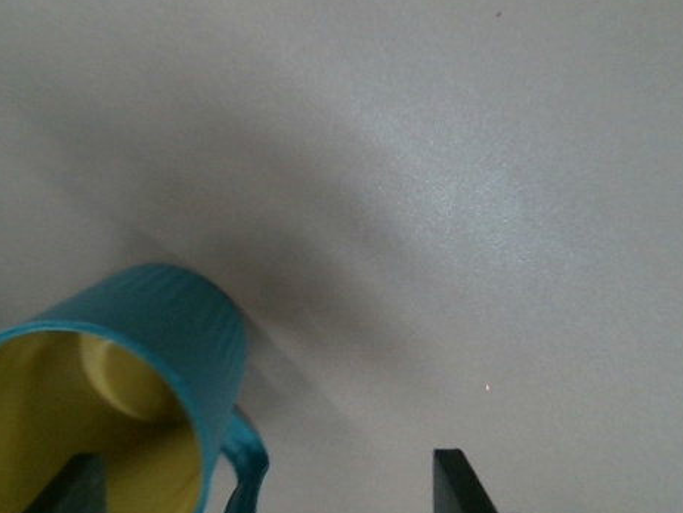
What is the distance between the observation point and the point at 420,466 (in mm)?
258

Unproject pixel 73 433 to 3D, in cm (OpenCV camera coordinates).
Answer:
(-10.5, 6.9, 21.7)

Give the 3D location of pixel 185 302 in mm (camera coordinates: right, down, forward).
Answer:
(-58, 17, 208)

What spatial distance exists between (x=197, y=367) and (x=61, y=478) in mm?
55

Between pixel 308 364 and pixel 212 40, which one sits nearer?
pixel 212 40

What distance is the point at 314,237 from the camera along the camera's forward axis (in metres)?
0.240

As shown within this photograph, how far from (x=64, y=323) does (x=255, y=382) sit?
10.3 cm

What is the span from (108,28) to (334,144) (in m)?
0.103

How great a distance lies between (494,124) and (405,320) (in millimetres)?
88

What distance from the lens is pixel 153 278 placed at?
0.721 feet

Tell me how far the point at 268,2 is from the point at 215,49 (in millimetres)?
28

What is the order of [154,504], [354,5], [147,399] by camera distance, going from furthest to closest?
[147,399] > [354,5] > [154,504]

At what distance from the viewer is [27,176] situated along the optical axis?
0.233m

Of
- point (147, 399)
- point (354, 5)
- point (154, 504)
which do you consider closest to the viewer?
point (154, 504)

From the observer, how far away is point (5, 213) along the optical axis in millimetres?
236

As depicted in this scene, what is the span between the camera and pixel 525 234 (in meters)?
0.241

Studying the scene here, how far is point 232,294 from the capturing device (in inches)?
9.59

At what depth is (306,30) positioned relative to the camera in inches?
8.88

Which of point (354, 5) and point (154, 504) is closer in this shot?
point (154, 504)

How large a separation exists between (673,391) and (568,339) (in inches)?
2.03

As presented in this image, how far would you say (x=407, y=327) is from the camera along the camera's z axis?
24.7 centimetres

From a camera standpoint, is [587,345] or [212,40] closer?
[212,40]

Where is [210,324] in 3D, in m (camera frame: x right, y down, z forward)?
(-0.049, 0.025, 0.210)
